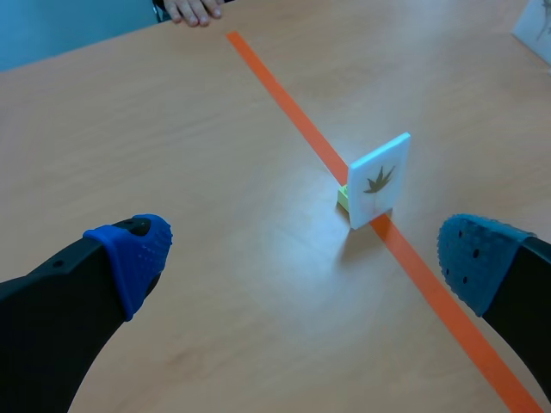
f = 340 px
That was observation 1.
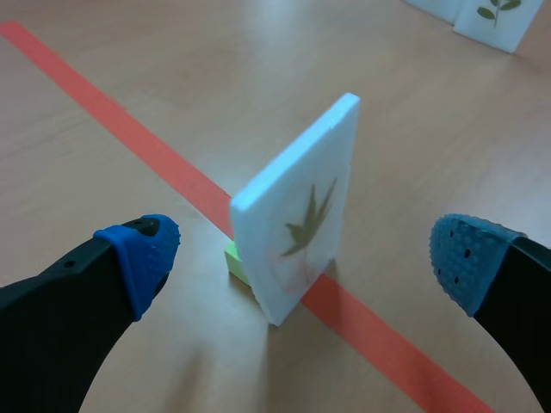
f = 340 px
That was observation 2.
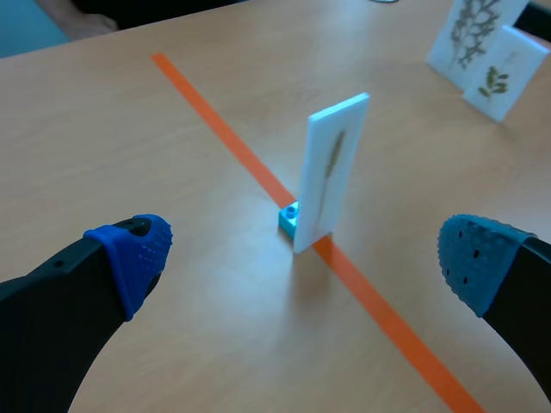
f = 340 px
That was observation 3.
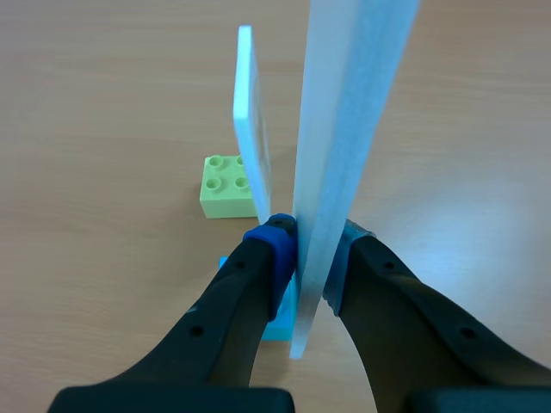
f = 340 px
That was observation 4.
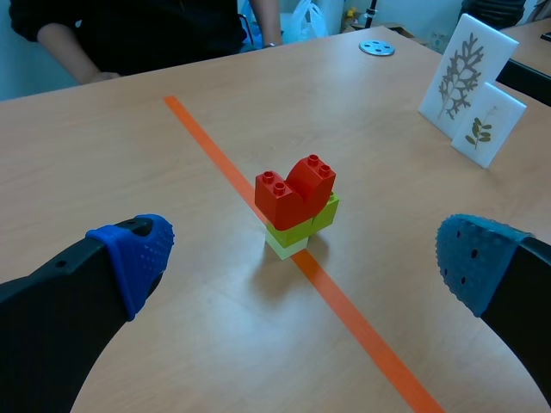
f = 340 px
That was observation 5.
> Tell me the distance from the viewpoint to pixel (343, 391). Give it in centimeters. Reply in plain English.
The camera is separated from pixel (343, 391) by 26.7 cm.
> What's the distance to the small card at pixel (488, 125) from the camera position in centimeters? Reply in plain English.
The picture puts the small card at pixel (488, 125) at a depth of 44.0 cm.
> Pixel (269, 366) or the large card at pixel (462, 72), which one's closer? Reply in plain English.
Comparing the large card at pixel (462, 72) with pixel (269, 366), the nearer to the camera is pixel (269, 366).
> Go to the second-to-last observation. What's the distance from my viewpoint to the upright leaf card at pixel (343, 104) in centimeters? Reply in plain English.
From where the picture was taken, the upright leaf card at pixel (343, 104) is about 5.4 cm away.
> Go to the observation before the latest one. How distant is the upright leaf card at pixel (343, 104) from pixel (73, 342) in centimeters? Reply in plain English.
The upright leaf card at pixel (343, 104) lies at a distance from pixel (73, 342) of about 17.6 cm.
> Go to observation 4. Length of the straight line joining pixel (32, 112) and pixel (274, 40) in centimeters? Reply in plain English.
A string stretched from pixel (32, 112) to pixel (274, 40) would measure 20.4 cm.
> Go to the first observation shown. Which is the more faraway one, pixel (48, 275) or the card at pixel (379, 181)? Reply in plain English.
Comparing pixel (48, 275) with the card at pixel (379, 181), the object at greater depth is the card at pixel (379, 181).
